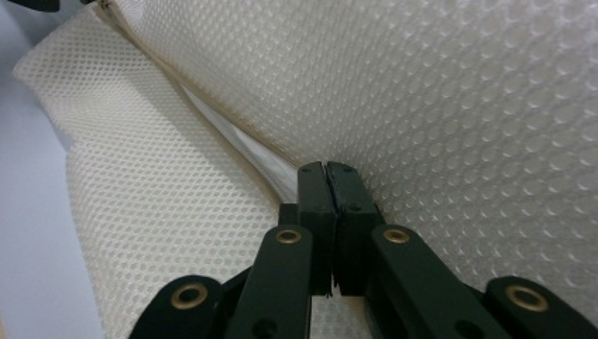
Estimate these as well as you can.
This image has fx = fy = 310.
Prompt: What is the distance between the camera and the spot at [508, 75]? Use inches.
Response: Around 2.9 in.

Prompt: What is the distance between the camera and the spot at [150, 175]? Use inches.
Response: Around 6.1 in.

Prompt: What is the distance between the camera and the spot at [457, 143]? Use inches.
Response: Around 3.1 in.

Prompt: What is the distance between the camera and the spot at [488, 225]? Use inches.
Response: Around 3.2 in.

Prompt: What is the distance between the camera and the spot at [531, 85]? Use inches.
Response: Around 2.6 in.

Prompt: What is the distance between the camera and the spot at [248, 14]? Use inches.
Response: Around 5.1 in.

